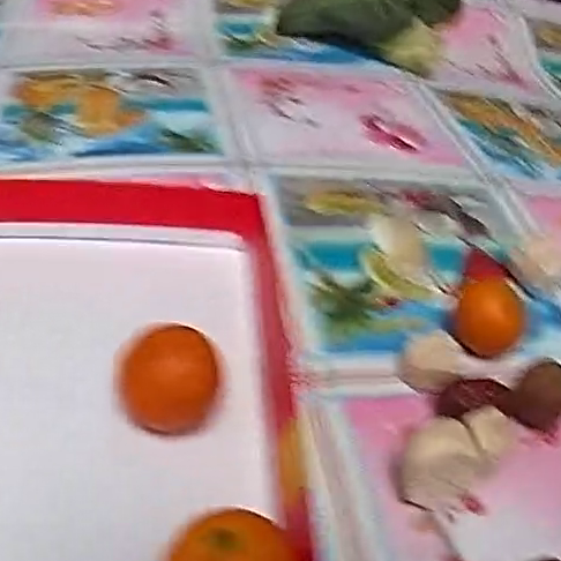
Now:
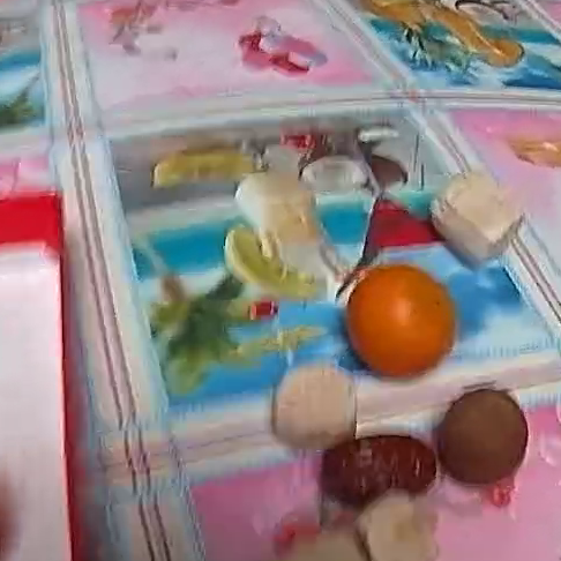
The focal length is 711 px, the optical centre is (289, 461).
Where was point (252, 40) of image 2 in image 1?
[371, 121]
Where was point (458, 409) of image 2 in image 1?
[533, 373]
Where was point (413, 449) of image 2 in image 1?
[501, 391]
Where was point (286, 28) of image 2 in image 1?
[397, 116]
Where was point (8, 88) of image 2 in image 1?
[185, 124]
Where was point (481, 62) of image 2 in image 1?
[543, 161]
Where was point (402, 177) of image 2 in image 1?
[484, 233]
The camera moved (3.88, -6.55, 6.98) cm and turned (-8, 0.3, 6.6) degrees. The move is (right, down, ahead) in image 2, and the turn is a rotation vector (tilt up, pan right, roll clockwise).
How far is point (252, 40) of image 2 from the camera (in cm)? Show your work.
In image 1: (371, 121)
Lens distortion: too large to triangulate
Estimated depth ≈ 29.5 cm
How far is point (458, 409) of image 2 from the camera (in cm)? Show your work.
In image 1: (533, 373)
Lens distortion: too large to triangulate
Estimated depth ≈ 17.8 cm
